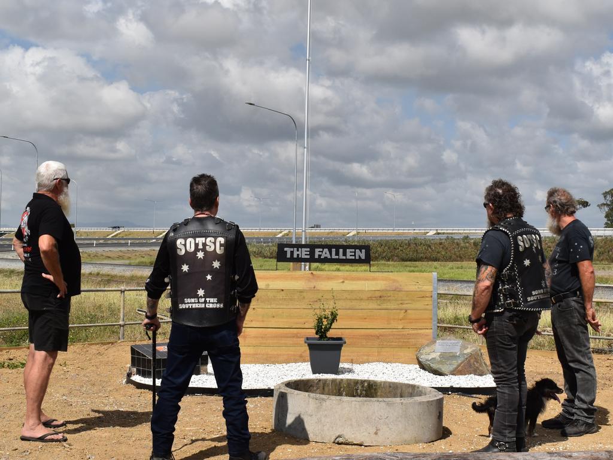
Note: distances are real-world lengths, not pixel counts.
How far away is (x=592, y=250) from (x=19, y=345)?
9.80 m

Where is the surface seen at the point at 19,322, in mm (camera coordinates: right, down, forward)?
(-5685, 1832, 13758)

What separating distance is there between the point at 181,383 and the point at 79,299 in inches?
573

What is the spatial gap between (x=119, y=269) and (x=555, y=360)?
26.7m

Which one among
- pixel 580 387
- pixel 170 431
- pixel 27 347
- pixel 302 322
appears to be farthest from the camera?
pixel 27 347

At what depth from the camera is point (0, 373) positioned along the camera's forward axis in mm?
8688

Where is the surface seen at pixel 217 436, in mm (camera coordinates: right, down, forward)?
(-723, 1671, 5613)

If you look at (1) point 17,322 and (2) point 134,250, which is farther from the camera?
(2) point 134,250

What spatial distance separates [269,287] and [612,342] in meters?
7.15

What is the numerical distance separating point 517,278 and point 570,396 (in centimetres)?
186

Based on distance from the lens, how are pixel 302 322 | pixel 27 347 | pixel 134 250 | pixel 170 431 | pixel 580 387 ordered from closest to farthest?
pixel 170 431 < pixel 580 387 < pixel 302 322 < pixel 27 347 < pixel 134 250

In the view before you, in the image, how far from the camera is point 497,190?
202 inches

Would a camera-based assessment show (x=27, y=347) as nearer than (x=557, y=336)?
No

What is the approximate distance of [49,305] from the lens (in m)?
5.33

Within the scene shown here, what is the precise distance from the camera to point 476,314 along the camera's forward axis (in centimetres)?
489

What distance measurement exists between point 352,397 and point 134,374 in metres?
3.77

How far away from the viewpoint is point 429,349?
877 cm

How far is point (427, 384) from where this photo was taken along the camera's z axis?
7.92 metres

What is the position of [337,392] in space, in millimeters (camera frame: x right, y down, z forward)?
(285, 1501, 6414)

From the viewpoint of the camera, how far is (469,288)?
2464 cm

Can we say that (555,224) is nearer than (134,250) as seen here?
Yes

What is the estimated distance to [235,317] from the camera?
465 centimetres

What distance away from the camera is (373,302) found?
9.05 metres
